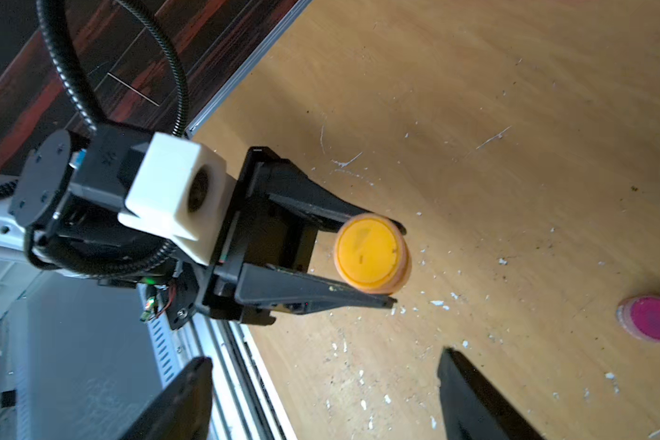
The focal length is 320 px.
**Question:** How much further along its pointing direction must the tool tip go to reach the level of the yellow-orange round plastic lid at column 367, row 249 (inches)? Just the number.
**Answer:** 2.3

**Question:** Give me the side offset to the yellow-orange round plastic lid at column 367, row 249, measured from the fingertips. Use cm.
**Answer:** right 2.2

